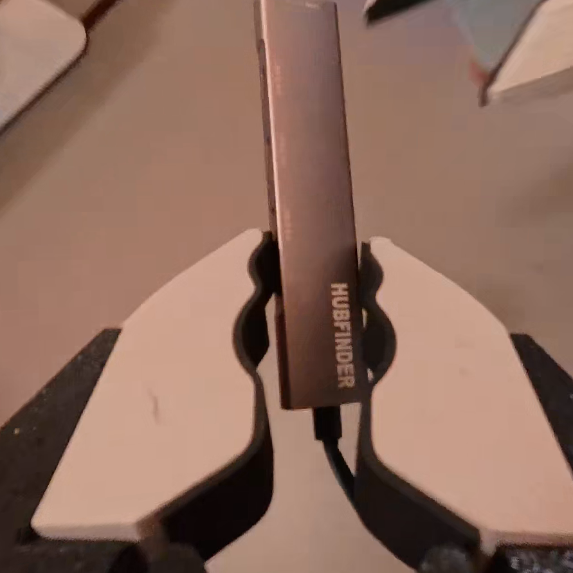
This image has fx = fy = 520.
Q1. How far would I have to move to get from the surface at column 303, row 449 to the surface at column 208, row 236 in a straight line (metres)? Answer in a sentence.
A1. The real-world distance between the surface at column 303, row 449 and the surface at column 208, row 236 is approximately 0.155 m.

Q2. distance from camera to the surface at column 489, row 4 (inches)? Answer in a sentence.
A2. The surface at column 489, row 4 is at a depth of 6.8 in.

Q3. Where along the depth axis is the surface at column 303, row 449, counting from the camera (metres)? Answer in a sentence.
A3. The estimated depth of the surface at column 303, row 449 from the camera is 0.285 m.

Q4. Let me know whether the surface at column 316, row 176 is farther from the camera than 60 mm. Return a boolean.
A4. True

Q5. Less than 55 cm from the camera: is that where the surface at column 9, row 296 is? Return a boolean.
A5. True

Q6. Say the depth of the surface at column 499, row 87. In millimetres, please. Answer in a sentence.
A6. Along the camera's viewing axis, the surface at column 499, row 87 is 121 mm out.

